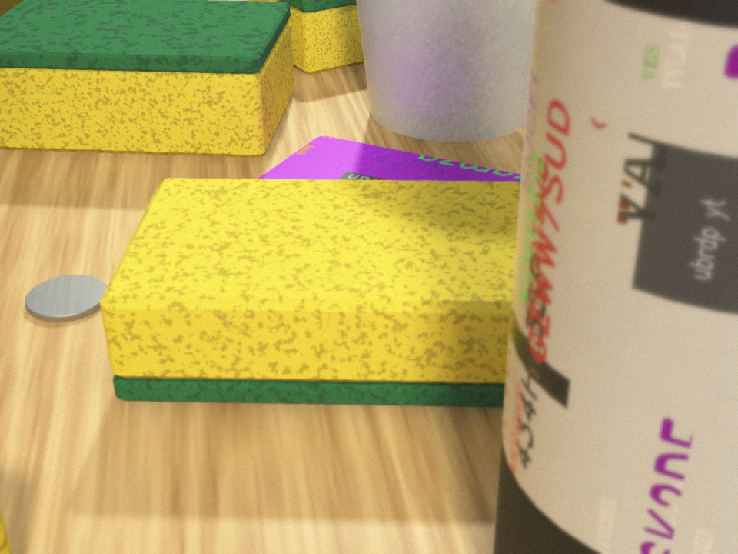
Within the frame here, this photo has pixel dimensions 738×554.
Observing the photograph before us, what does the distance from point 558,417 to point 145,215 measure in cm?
15.0

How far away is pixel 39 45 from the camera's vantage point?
1.151 ft

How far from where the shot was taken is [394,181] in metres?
0.275

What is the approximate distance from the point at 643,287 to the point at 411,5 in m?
0.242

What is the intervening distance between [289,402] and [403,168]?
0.134 metres

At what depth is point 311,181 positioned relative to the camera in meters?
0.275

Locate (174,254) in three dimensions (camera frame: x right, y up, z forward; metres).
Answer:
(-0.046, 0.005, 0.240)

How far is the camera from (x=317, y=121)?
388mm

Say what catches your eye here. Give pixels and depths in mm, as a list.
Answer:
- sponge [316,293]: 225 mm

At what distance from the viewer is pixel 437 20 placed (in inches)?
13.49

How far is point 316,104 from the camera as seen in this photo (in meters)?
0.403

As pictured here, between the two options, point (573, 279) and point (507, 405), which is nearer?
point (573, 279)

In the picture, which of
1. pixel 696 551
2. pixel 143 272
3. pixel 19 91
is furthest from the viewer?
pixel 19 91

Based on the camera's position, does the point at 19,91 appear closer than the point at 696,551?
No

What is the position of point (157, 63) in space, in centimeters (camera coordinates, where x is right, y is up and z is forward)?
(-7.1, 7.2, 34.2)

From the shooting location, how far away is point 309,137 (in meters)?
0.374

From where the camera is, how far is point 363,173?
1.130ft

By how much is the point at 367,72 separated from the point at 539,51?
0.261 meters
